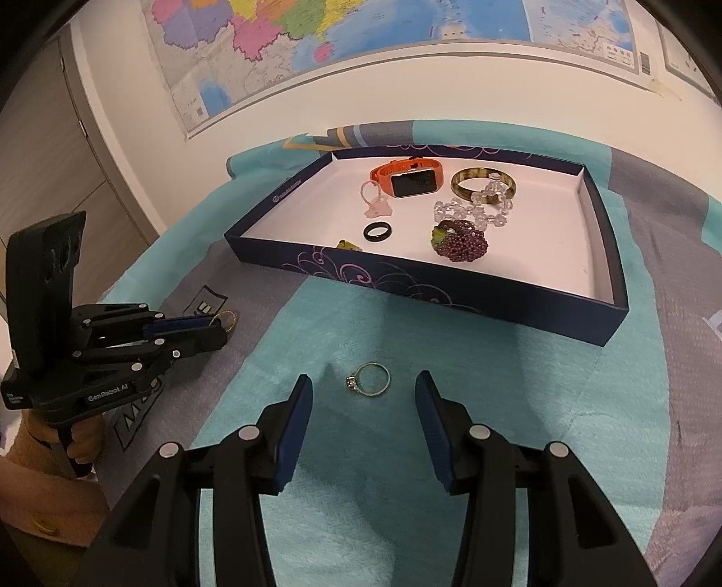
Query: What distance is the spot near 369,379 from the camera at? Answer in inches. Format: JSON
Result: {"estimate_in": 5.4}
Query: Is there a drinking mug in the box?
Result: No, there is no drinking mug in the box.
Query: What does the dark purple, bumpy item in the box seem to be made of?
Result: It seems to be made of many small beads.
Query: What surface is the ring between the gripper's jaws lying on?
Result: A teal and grey striped cloth.
